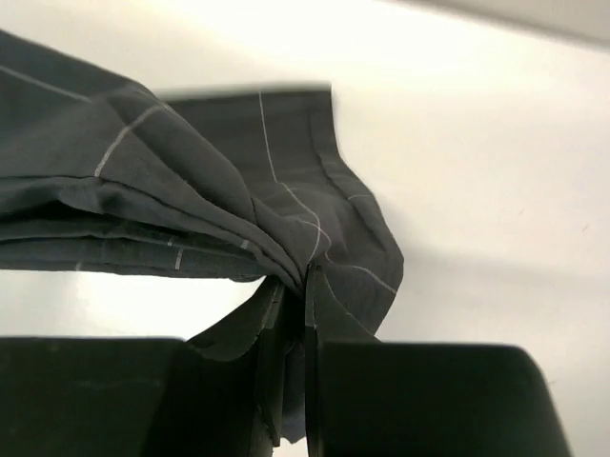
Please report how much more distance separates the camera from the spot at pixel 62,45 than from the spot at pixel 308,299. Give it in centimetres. approx. 23.7cm
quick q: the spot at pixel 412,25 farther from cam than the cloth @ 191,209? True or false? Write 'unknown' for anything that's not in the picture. true
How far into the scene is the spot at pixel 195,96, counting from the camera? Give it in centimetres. approx. 35.3cm
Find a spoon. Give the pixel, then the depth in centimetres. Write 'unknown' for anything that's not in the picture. unknown
